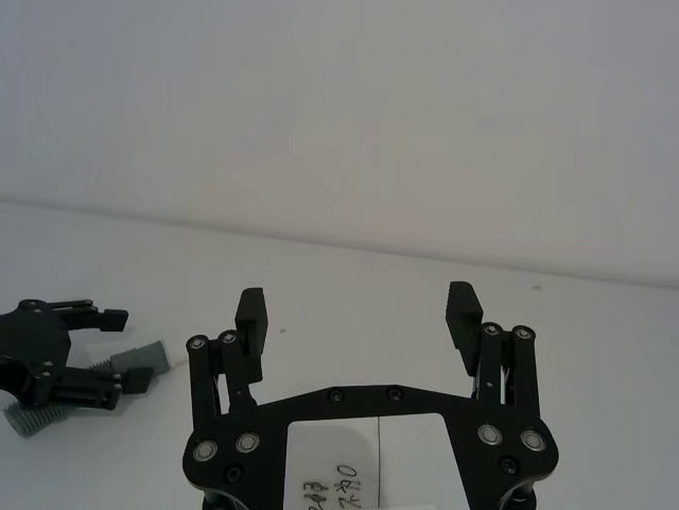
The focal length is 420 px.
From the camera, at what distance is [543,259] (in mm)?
464

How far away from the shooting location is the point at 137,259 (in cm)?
46.0

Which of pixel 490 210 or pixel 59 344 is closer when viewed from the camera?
pixel 59 344

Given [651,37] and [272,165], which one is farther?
[272,165]

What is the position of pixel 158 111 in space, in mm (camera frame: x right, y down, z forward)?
(-200, -157, 453)

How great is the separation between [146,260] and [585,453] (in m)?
0.443

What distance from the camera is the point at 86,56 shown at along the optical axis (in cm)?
43.1

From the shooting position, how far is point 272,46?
0.394 metres

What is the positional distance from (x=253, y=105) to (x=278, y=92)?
1.27 inches

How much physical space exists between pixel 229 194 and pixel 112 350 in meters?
0.221

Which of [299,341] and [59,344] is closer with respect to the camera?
[59,344]

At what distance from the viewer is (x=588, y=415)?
318 mm

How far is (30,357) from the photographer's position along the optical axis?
25.4 cm

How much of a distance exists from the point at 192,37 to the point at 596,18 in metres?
0.359

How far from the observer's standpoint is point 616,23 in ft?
1.094

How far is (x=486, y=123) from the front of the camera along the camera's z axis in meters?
0.397

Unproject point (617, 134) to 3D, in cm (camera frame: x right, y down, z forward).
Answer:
(25.4, -11.1, 38.0)

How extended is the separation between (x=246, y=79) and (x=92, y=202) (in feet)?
0.922

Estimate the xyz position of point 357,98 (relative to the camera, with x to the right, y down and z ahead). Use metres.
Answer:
(0.015, -0.153, 0.406)

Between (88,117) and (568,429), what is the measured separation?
1.850 ft

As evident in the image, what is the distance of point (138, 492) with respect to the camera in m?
0.259
